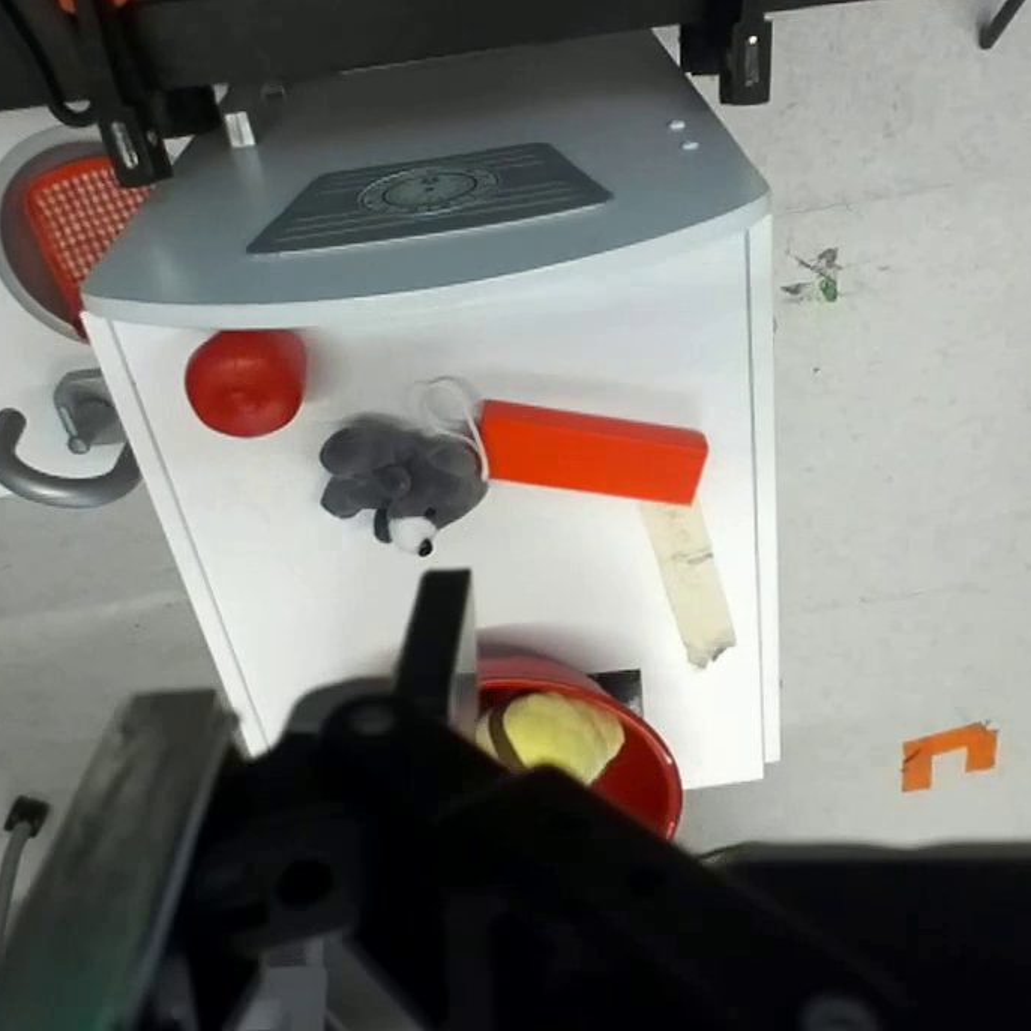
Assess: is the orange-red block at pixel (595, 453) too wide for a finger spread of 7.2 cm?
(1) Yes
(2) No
(2) No

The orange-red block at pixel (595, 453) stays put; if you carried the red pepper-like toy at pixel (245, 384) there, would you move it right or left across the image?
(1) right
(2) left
(1) right

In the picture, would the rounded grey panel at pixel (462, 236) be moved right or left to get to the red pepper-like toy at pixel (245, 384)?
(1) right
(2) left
(2) left

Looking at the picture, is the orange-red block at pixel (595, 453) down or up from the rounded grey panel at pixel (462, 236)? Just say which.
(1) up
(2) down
(2) down

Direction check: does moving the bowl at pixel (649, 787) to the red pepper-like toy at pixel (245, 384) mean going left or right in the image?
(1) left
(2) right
(1) left

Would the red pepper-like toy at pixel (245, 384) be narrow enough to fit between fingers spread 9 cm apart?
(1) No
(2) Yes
(2) Yes

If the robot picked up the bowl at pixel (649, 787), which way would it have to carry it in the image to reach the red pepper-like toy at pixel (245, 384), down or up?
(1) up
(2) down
(1) up

